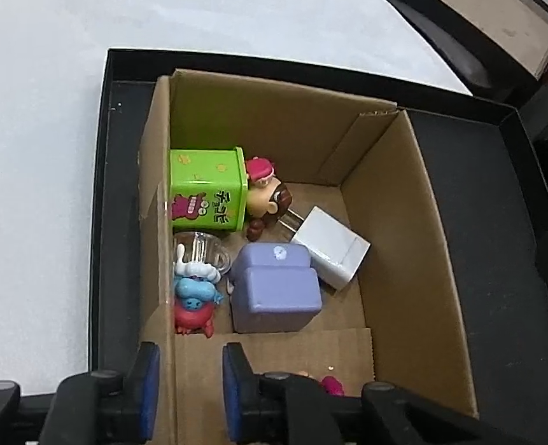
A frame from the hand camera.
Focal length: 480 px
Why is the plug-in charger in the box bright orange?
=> The charger isn't orange; it's white.
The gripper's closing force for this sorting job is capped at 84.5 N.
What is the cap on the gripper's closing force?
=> 84.5 N
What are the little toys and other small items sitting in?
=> They are sitting in an open cardboard box.
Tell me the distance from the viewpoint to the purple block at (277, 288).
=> 263 mm
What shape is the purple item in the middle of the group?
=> It is a blocky, box-like shape with rounded edges.
